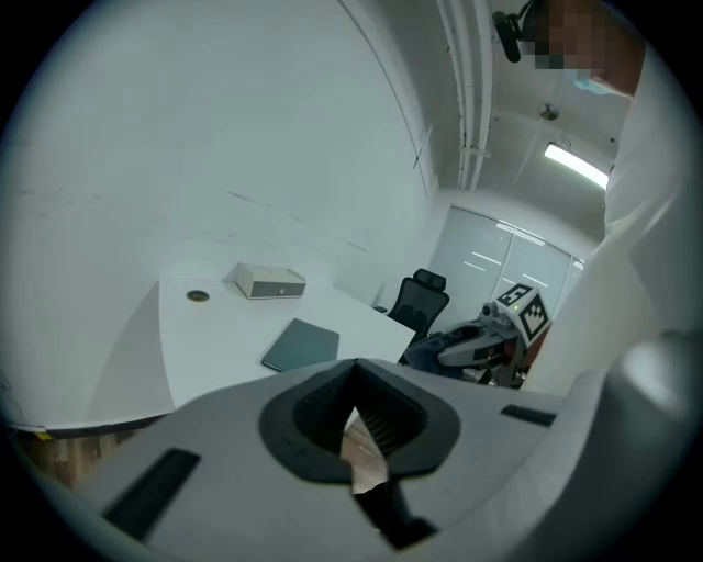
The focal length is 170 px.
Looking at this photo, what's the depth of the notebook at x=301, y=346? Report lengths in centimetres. 36.3 cm
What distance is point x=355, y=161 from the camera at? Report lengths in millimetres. 747 mm
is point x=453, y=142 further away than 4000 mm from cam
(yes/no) No
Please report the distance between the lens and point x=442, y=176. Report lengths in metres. 2.115 m
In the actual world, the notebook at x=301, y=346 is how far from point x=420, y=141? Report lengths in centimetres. 178.9 cm
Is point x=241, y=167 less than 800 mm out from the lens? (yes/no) Yes
